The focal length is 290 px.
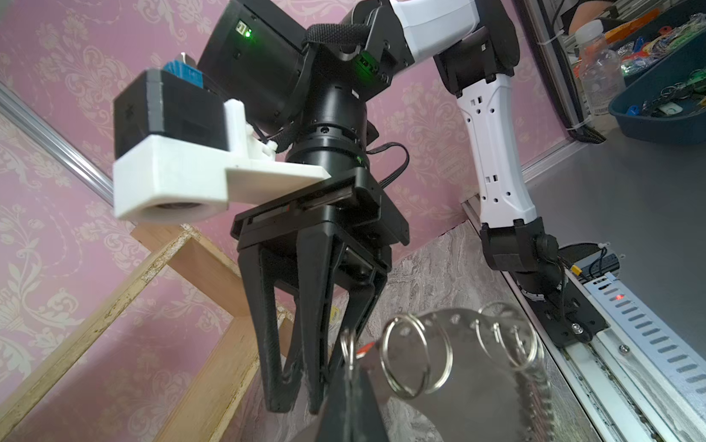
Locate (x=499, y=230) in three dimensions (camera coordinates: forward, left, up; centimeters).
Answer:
(40.9, -20.8, -1.2)

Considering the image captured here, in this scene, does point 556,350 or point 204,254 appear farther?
point 204,254

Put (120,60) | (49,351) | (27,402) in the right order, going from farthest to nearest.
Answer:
1. (120,60)
2. (49,351)
3. (27,402)

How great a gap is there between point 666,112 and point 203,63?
774 millimetres

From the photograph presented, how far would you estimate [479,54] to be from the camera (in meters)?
0.37

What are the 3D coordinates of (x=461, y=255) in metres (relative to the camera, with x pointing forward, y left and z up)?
(0.647, -0.244, -0.072)

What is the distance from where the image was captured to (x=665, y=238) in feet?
1.35

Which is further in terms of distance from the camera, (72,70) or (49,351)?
(72,70)

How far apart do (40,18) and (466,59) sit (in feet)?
2.75

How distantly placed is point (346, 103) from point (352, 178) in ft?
0.31

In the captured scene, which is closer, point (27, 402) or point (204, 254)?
point (27, 402)

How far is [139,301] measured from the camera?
701 mm

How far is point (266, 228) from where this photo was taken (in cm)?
16.2

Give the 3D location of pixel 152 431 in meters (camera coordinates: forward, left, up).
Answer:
(0.604, 0.420, -0.412)

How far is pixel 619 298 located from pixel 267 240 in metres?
0.49

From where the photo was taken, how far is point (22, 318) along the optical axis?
0.53 metres

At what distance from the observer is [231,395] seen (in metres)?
0.45

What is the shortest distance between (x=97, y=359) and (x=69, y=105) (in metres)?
0.54

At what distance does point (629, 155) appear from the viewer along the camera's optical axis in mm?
539

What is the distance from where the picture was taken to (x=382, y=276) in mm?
180

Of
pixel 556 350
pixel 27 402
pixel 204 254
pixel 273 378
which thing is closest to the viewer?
pixel 273 378

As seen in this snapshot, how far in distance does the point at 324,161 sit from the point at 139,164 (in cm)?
10.3

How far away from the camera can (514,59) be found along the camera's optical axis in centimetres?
38.3
